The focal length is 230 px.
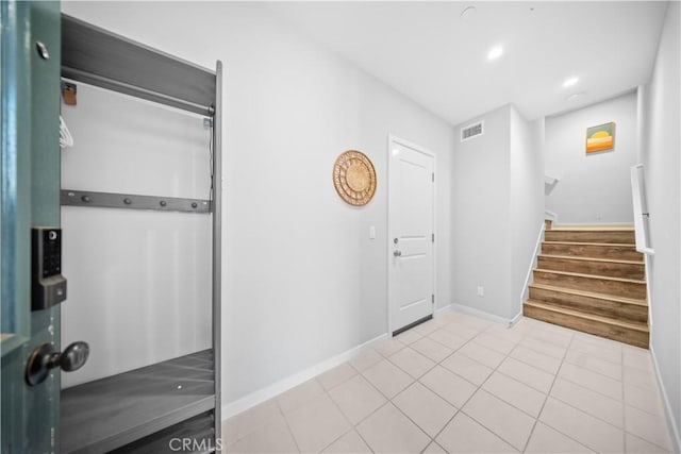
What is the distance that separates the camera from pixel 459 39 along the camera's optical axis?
183 centimetres

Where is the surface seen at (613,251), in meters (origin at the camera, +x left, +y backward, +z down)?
(-3.64, -3.01, 0.33)

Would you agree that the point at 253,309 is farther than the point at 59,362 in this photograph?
Yes

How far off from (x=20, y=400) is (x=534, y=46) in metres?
3.29

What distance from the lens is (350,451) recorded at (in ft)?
4.00

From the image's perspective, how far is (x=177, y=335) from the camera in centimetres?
128

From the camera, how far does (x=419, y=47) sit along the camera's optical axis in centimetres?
192

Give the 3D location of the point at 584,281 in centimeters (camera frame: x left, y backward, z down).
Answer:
(-317, -293, 70)

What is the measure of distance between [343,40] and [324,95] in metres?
0.45

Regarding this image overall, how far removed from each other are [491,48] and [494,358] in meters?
2.73

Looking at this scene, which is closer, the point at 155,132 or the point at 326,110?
the point at 155,132

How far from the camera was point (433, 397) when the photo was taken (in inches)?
62.9

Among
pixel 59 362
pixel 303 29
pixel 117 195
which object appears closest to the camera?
pixel 59 362

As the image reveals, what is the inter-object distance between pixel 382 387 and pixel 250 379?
955 mm

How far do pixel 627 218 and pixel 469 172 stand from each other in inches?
142

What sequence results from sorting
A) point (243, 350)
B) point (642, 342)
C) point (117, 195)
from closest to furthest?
point (117, 195) < point (243, 350) < point (642, 342)

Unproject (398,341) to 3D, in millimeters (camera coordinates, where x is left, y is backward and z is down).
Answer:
(-604, -2352, 1197)

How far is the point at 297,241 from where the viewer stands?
173cm

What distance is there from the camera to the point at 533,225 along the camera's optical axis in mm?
3443

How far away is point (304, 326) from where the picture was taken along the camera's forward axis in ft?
5.81

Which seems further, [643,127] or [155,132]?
[643,127]

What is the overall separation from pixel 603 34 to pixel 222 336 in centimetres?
356

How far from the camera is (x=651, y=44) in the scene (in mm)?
1855
